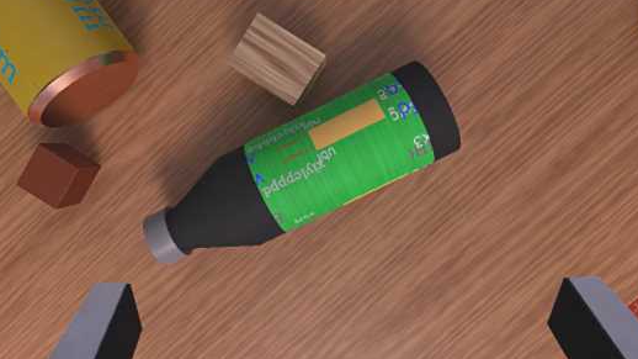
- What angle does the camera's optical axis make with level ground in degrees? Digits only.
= 85
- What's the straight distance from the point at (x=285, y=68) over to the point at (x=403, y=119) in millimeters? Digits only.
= 70
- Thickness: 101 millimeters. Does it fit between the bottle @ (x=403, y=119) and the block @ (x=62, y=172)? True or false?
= False.
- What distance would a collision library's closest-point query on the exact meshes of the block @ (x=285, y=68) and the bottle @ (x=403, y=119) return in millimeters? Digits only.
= 7
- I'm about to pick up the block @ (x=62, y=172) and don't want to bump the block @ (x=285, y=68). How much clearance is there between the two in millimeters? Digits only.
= 103
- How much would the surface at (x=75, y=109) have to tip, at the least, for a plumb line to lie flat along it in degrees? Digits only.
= 0
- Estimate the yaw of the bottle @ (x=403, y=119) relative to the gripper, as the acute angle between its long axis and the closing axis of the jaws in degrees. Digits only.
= 25
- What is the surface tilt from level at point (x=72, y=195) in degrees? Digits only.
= 90
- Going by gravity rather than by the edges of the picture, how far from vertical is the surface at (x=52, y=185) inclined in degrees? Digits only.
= 90
